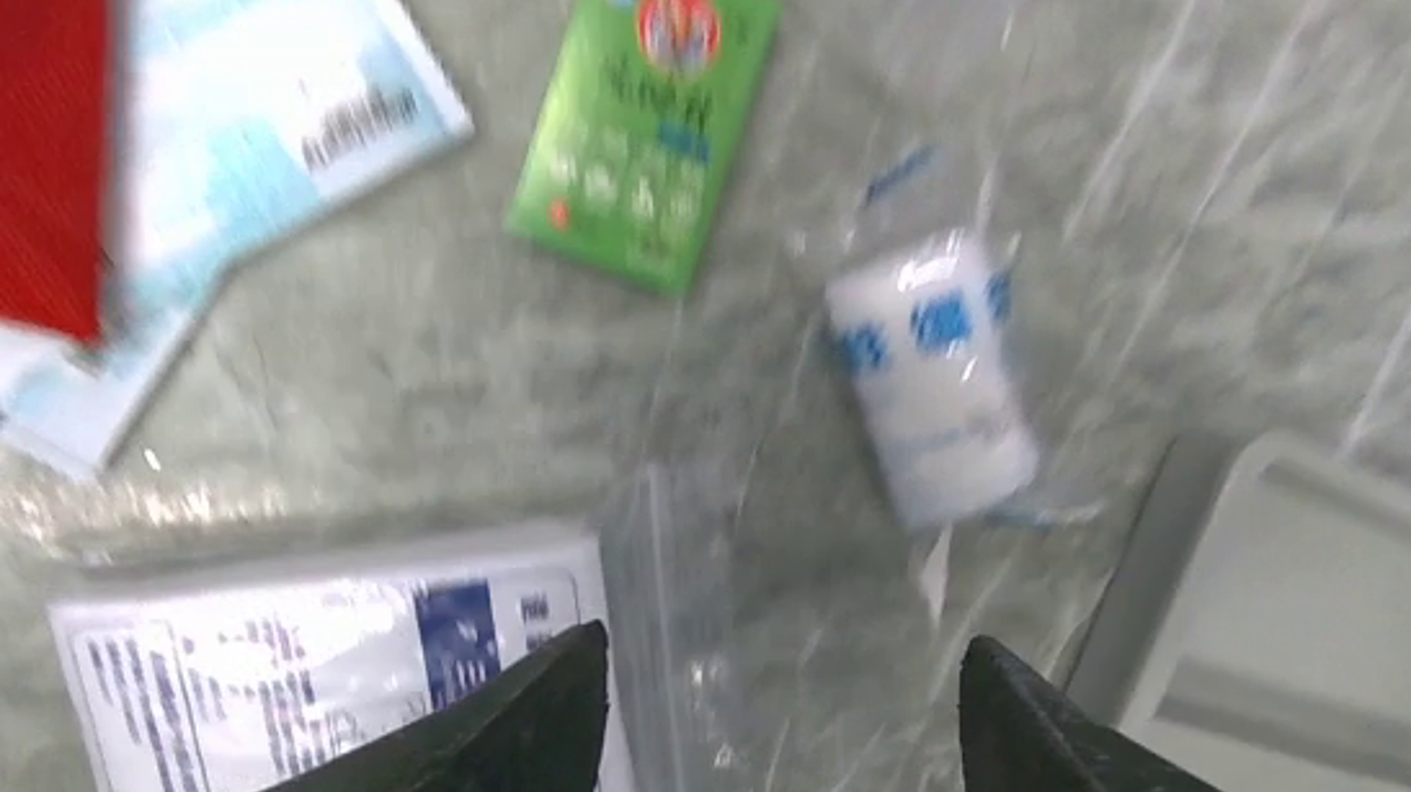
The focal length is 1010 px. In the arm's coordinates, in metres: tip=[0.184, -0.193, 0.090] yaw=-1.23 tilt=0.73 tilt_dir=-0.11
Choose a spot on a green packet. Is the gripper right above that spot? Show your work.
Green packet: pixel (661, 60)
Spot straight below the gripper: (667, 532)
Offset right in the image ≈ -0.002 m
Offset up in the image ≈ 0.092 m
Image right, in the arm's axes = (cos(yaw), sin(yaw)) = (cos(-1.23), sin(-1.23)) = (0.334, -0.942)
Image up, in the arm's axes = (-sin(yaw), cos(yaw)) = (0.942, 0.334)
Move = offset right · image right + offset up · image up = -0.002 · (0.334, -0.942) + 0.092 · (0.942, 0.334) = (0.086, 0.033) m
Target = tip + move = (0.184, -0.193) + (0.086, 0.033) = (0.270, -0.160) m
Distance to move = √(0.086² + 0.033²) = 0.092 m
Lined up (within 0.02 m)? 0.092 ≥ 0.02, so no
